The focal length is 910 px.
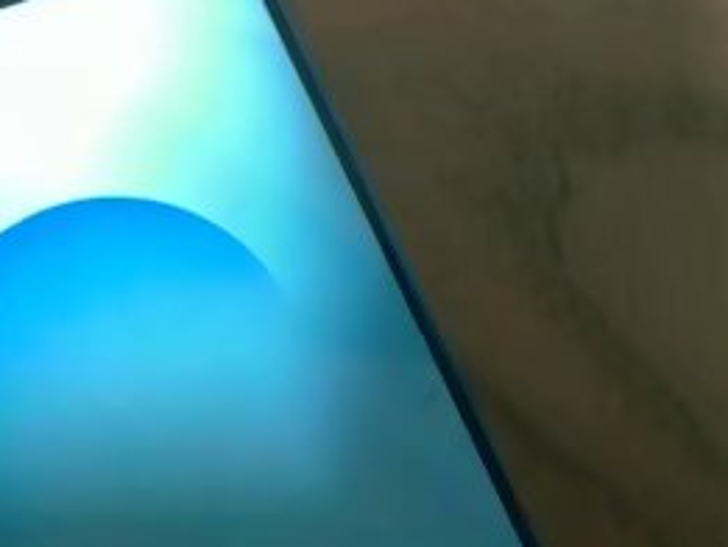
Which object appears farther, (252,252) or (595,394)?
(595,394)

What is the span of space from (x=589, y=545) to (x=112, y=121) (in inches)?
3.21

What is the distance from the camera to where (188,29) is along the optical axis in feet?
0.36

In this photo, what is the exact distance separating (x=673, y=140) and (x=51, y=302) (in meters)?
0.10

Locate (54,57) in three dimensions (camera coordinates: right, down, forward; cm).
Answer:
(-3.7, -2.6, 10.5)

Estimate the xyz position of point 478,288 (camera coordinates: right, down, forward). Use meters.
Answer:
(0.015, 0.002, 0.127)

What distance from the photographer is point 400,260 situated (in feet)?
0.37

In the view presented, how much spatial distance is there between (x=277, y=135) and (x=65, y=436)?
4.4cm

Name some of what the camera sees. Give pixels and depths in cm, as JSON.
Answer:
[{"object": "phone", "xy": [107, 383], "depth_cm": 9.4}]

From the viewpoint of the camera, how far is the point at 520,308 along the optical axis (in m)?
0.13

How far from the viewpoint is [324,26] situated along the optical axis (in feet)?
0.43

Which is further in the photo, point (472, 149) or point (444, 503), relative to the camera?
point (472, 149)

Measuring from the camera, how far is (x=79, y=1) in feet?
0.36

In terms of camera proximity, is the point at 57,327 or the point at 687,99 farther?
the point at 687,99

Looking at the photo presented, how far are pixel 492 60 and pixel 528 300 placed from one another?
3.6cm

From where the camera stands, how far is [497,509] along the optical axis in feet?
0.35

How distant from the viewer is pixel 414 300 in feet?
0.37

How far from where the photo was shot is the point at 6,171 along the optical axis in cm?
9.9
